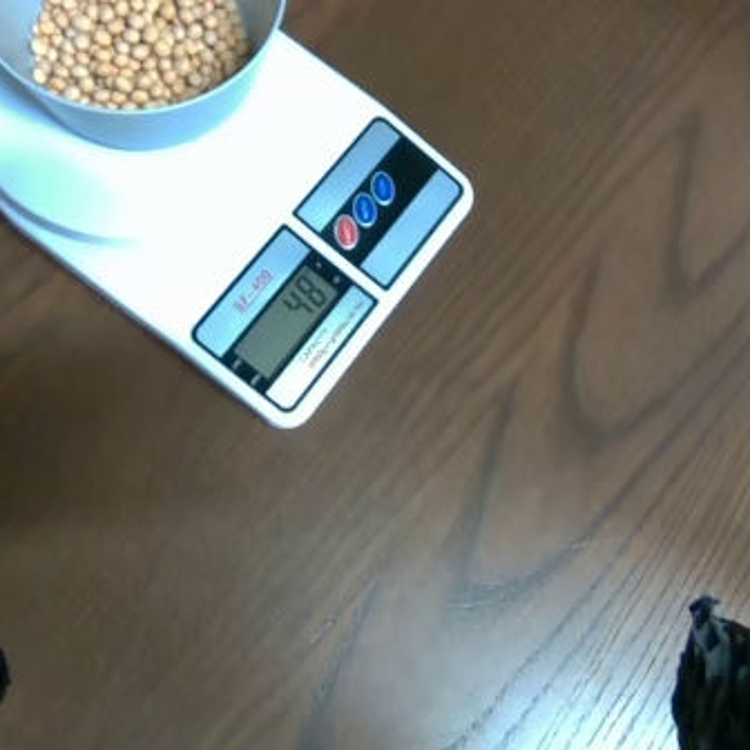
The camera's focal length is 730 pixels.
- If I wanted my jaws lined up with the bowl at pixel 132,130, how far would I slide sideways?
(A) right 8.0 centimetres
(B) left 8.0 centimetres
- B
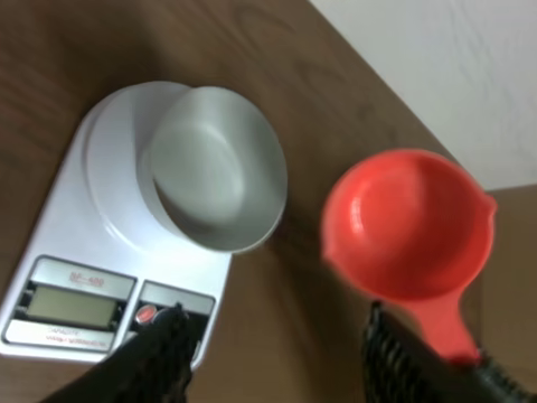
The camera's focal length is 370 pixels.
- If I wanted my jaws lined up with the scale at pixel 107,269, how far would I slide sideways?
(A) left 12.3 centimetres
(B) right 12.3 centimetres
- A
